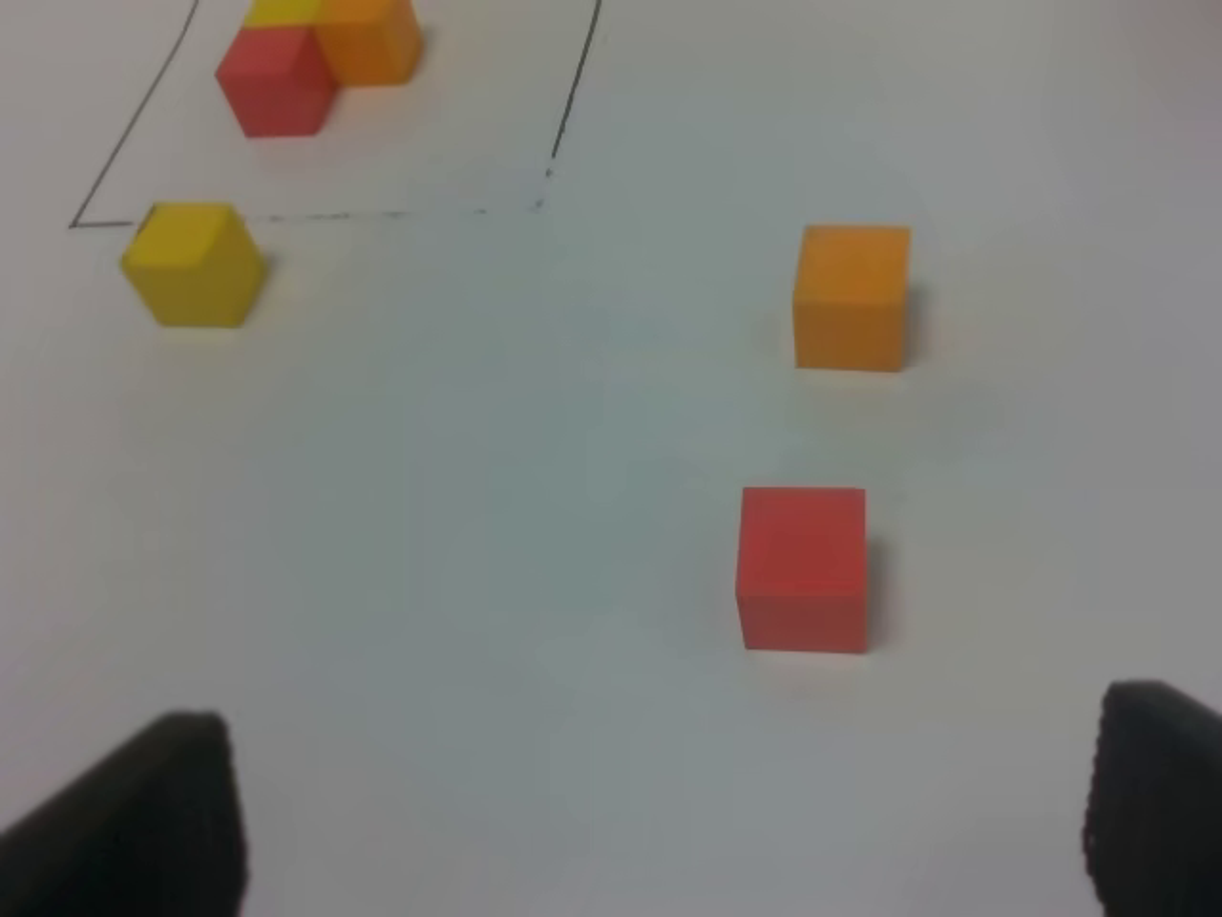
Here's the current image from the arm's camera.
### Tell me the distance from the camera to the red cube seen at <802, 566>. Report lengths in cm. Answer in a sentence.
In camera coordinates, the red cube seen at <802, 566> has a depth of 36.6 centimeters.

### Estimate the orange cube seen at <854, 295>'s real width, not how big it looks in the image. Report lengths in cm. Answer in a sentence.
A grasp on the orange cube seen at <854, 295> requires a jaw opening of about 4.1 centimeters.

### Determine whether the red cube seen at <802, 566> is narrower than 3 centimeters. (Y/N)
N

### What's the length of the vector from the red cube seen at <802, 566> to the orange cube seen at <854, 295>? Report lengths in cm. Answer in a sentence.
Taking depth into account, the red cube seen at <802, 566> and the orange cube seen at <854, 295> are 11.7 centimeters apart.

